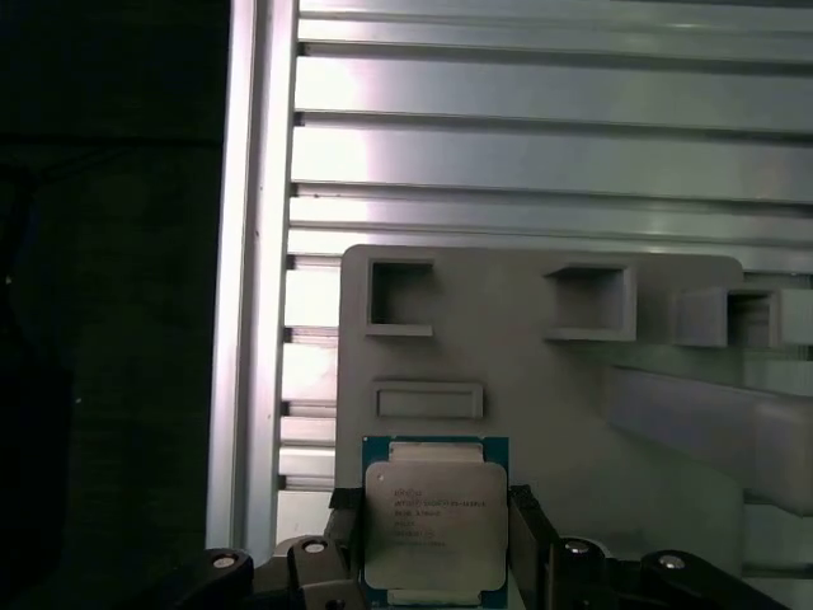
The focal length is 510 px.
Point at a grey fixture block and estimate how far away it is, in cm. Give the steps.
Pixel: (399, 399)
Edges: (374, 400), (482, 400)
Size in the image = 482 − 374 = 108 px
Real size ≈ 5.5 cm
Depth = focal length × real size ÷ size in the image = 510 × 5.5 ÷ 108 = 26.0 cm
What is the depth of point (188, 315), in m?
1.120
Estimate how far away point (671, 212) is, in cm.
27.9
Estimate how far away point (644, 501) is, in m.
0.267
